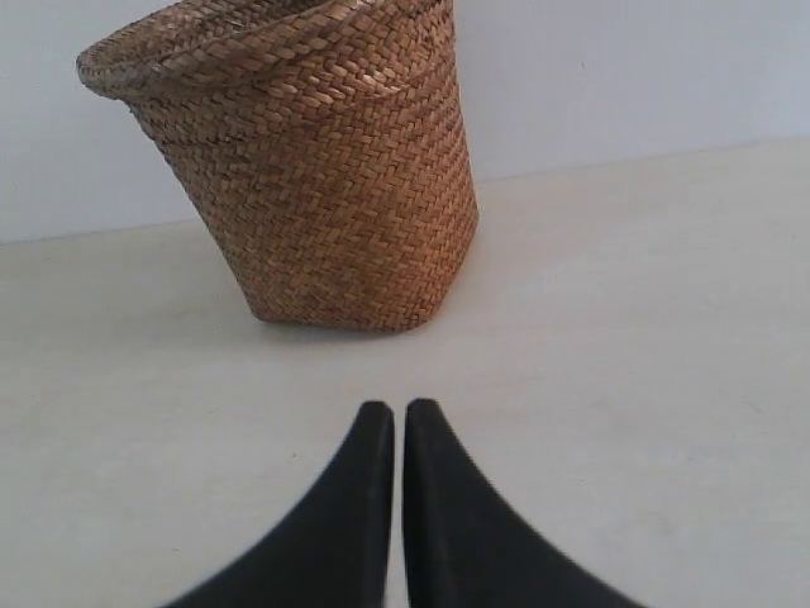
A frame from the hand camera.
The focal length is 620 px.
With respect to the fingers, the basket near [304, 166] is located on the left.
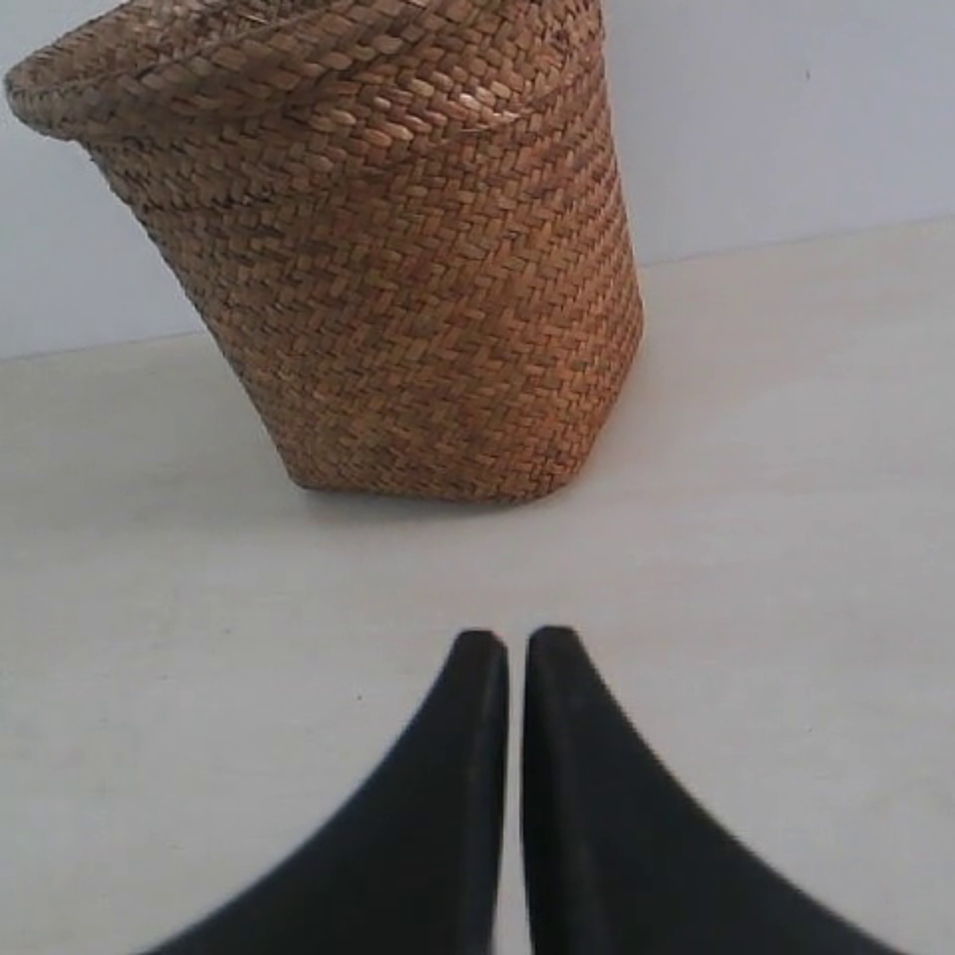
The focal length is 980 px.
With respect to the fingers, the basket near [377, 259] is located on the left.
